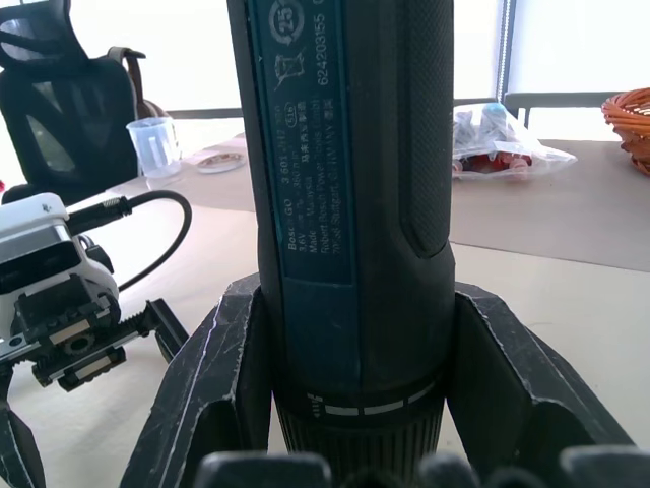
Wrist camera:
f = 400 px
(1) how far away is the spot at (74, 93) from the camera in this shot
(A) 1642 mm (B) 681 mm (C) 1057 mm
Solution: (C) 1057 mm
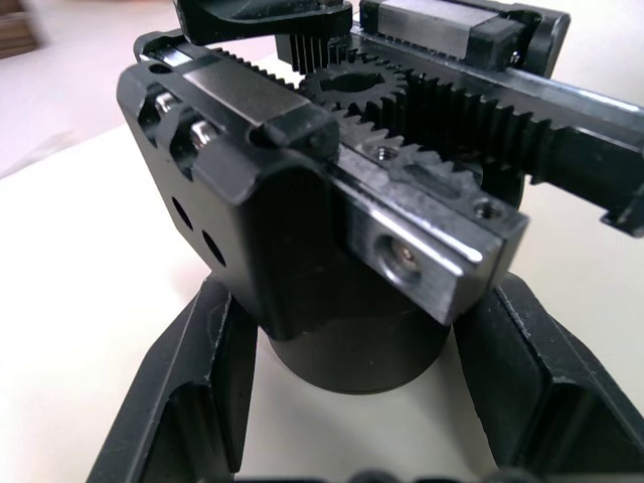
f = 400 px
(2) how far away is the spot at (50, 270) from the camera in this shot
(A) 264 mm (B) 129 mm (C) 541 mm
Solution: (B) 129 mm
